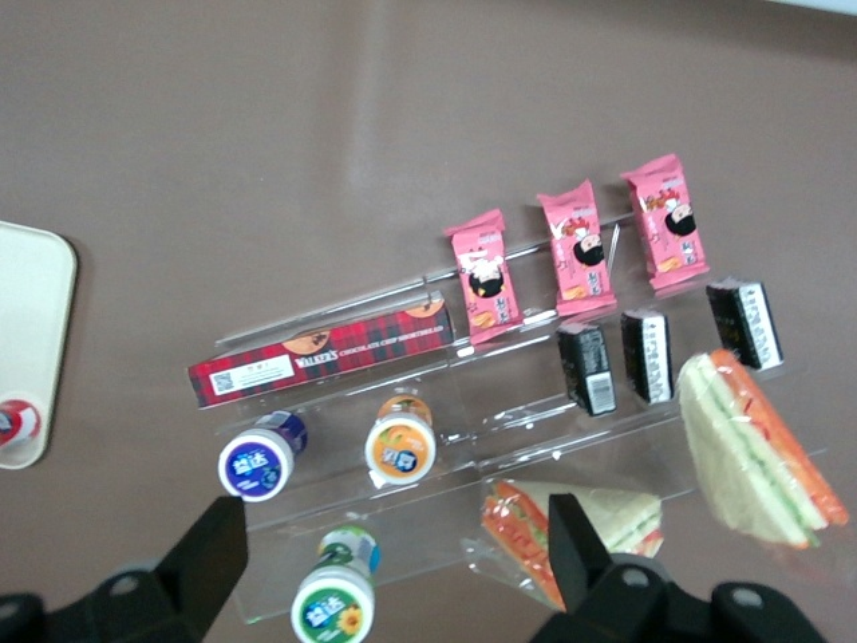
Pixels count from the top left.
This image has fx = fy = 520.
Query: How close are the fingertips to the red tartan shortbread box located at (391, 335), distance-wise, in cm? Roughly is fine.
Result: 30
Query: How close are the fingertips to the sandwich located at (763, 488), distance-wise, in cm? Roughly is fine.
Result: 31
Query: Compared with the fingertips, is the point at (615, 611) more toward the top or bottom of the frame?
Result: bottom
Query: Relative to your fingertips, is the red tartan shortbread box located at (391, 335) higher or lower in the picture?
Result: higher
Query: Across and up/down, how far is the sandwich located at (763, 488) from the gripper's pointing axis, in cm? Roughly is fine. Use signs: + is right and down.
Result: [23, 8]
